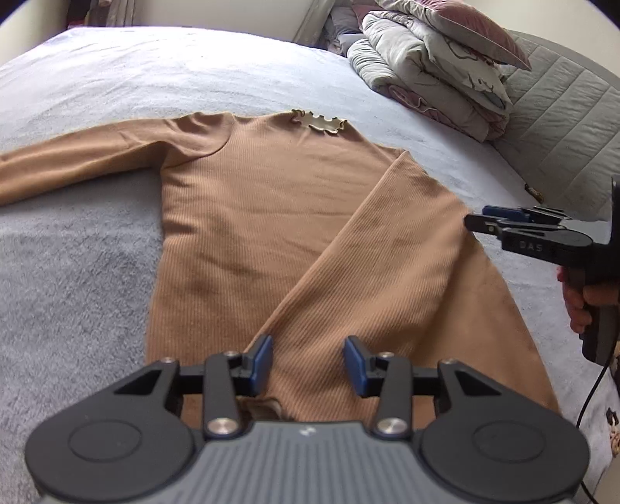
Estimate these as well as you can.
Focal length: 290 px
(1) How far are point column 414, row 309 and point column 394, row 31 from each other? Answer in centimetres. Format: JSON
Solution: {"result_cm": 102.7}
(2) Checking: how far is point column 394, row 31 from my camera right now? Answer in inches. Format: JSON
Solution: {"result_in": 27.9}
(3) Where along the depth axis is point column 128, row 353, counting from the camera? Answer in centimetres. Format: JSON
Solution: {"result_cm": 13.6}
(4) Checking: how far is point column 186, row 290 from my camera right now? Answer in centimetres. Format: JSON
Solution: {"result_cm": 15.9}
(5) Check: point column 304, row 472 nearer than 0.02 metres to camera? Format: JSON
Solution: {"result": false}
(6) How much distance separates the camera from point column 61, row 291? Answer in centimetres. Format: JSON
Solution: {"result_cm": 13.8}
